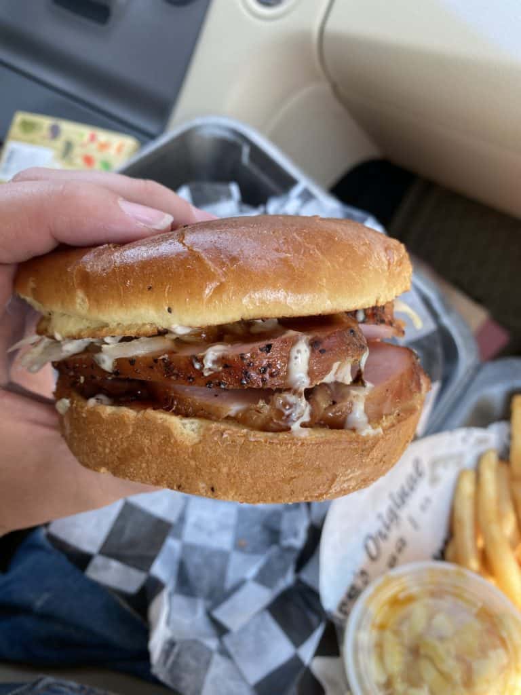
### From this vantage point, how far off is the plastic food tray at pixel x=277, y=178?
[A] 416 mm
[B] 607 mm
[A]

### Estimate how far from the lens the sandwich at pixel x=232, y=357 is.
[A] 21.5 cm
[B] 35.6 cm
[A]

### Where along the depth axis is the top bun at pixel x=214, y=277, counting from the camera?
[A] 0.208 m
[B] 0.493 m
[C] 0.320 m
[A]

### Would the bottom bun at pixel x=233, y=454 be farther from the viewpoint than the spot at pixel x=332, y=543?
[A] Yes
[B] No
[B]

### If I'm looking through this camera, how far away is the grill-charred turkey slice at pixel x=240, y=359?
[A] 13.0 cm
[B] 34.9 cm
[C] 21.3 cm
[C]

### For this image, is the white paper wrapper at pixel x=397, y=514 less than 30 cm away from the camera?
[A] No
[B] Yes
[A]

